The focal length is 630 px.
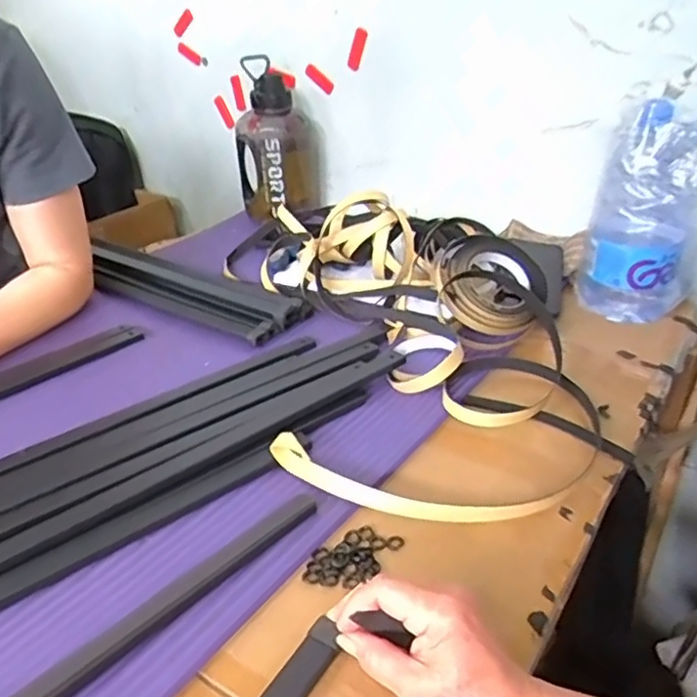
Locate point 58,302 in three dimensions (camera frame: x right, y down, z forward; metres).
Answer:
(-0.377, -0.060, 0.815)

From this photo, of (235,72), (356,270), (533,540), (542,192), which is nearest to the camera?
(533,540)

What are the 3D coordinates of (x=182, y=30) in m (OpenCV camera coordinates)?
(-0.327, -0.625, 1.235)

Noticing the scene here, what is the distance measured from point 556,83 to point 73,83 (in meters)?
1.171

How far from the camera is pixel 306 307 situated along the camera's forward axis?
81.1 cm

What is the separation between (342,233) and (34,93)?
39.6cm

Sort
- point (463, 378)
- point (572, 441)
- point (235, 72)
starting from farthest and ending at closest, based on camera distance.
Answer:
point (235, 72), point (463, 378), point (572, 441)

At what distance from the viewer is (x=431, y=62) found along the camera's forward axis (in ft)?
3.461

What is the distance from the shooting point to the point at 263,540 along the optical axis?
1.513 feet

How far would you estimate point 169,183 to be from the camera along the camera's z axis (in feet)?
4.795

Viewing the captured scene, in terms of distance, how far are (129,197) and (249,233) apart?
54.8 cm

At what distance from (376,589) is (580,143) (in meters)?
0.699

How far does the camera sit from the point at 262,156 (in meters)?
1.047

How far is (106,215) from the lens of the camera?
58.82 inches

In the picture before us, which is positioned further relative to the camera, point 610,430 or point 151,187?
point 151,187

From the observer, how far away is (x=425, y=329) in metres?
0.719

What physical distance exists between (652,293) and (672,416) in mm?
172

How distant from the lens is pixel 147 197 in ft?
4.798

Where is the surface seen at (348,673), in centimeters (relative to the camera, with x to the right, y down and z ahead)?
(0.0, 19.3, 37.4)

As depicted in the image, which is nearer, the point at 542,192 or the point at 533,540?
the point at 533,540

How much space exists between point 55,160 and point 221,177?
1.961 ft

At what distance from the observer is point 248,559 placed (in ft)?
1.476
